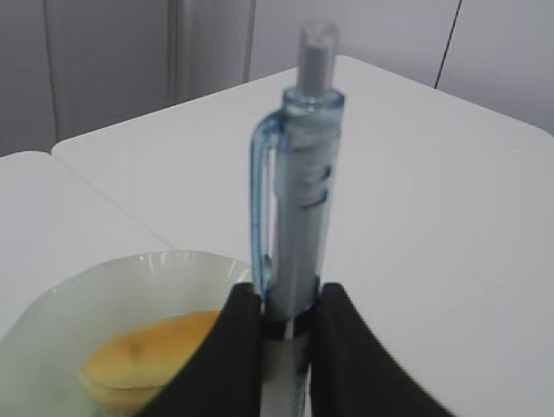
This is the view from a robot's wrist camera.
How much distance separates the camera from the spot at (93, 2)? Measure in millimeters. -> ~1132 millimeters
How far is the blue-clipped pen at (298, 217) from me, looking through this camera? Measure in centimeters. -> ~9.9 centimeters
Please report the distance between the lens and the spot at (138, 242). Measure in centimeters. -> ~54.5 centimeters
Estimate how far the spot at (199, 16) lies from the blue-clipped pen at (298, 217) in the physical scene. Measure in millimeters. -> ~1440 millimeters
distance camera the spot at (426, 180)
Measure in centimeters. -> ~70.7 centimeters
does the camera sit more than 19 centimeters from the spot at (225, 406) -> no
